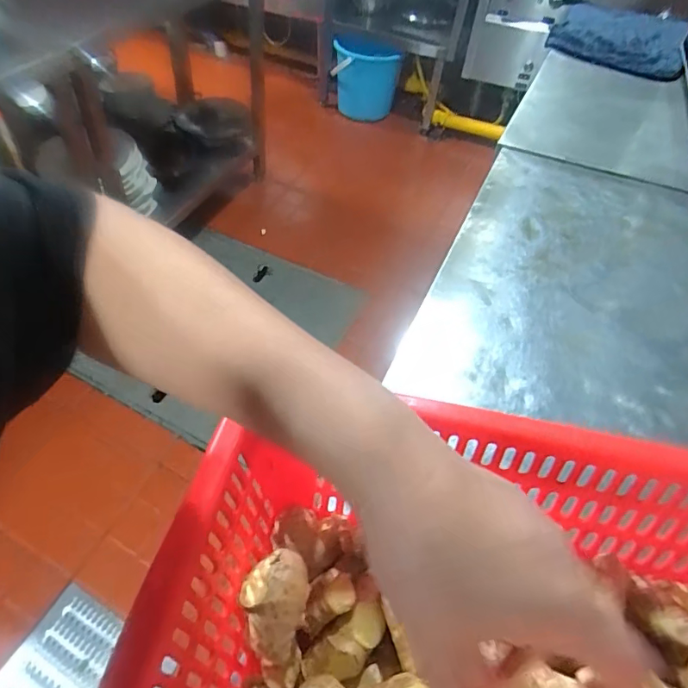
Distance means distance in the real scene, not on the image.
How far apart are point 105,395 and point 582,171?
4.114ft

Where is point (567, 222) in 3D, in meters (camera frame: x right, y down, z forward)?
(0.297, -0.164, 0.685)

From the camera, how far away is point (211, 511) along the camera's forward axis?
11.03 inches

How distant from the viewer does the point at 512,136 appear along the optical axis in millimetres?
862

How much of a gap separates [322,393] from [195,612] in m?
0.15

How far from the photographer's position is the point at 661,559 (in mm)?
364

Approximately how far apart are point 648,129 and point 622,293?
0.46 metres

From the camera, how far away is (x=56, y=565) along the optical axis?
115.5 cm

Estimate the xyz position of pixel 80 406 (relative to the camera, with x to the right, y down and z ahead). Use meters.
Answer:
(-0.734, 0.173, 1.358)

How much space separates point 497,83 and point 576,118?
5.031ft

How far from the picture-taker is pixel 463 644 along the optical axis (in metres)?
0.18

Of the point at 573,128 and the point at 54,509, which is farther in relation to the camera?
the point at 54,509

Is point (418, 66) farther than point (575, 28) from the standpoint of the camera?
Yes

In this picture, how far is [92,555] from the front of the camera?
1177mm

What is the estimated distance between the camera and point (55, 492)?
4.075ft

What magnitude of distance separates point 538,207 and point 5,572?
1318 mm

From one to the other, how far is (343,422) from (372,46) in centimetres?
257.8

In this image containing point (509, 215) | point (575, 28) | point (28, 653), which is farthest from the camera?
point (575, 28)

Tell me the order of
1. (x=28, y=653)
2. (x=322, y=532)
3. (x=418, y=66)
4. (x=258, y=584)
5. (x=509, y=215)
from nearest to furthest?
(x=258, y=584), (x=322, y=532), (x=509, y=215), (x=28, y=653), (x=418, y=66)

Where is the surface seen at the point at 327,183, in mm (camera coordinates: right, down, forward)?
(-74, -688, 2089)

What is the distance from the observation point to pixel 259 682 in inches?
12.59

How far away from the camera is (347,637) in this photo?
0.32m

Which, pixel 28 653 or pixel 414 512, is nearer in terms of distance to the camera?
pixel 414 512
